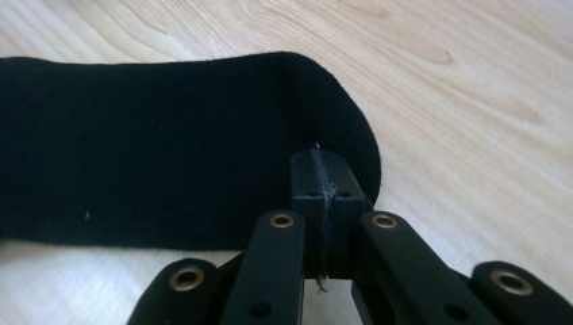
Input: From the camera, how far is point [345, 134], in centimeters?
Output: Roughly 10.4 centimeters.
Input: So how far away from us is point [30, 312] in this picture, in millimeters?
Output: Roughly 90 millimeters.
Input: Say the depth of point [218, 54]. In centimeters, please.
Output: Roughly 13.7 centimeters.
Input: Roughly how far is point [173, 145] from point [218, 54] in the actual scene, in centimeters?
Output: Roughly 6.1 centimeters.
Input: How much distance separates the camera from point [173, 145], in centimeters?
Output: Roughly 9.5 centimeters.
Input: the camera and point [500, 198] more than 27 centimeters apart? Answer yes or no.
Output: No.
